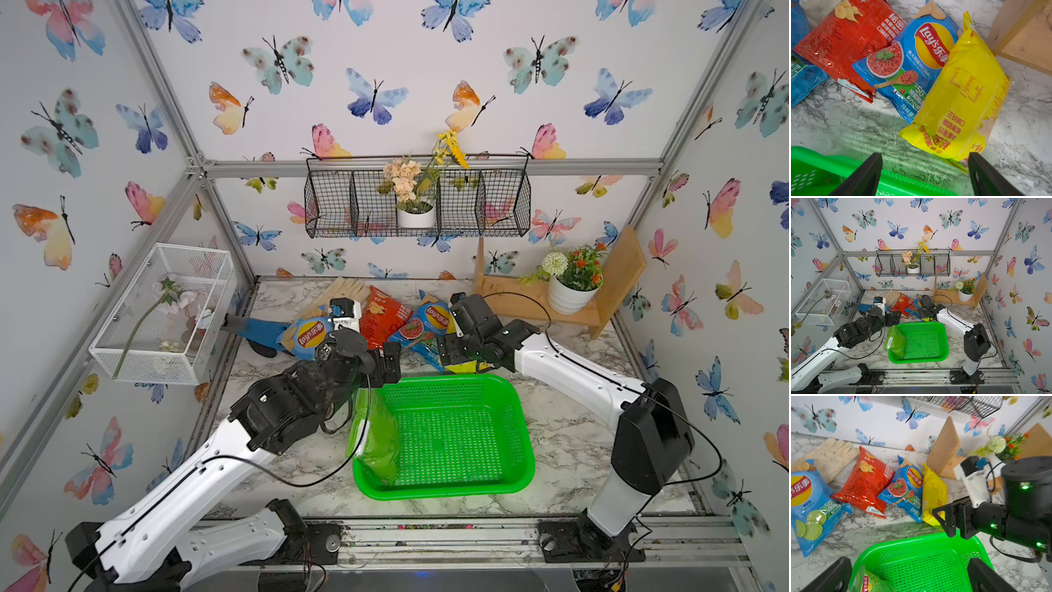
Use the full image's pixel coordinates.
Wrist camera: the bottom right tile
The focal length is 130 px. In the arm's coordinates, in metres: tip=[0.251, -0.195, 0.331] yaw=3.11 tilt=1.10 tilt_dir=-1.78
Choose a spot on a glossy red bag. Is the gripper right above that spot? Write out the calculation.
Glossy red bag: pixel (867, 482)
Going straight down, the gripper lands at: (872, 579)
Gap right in the picture ≈ -0.057 m
Gap up in the picture ≈ 0.231 m
Picture right, in the arm's axes = (cos(yaw), sin(yaw)) = (cos(3.11), sin(3.11)) = (-1.000, 0.032)
Picture up, in the arm's axes = (-sin(yaw), cos(yaw)) = (-0.032, -1.000)
Move = gap right × picture right + gap up × picture up = -0.057 × (-1.000, 0.032) + 0.231 × (-0.032, -1.000) = (0.050, -0.233) m
Target = tip + move = (0.251, -0.195) + (0.050, -0.233) = (0.301, -0.428) m
Distance to move = √(0.050² + (-0.233)²) = 0.238 m
Lined up (within 0.02 m)? 0.238 ≥ 0.02, so no
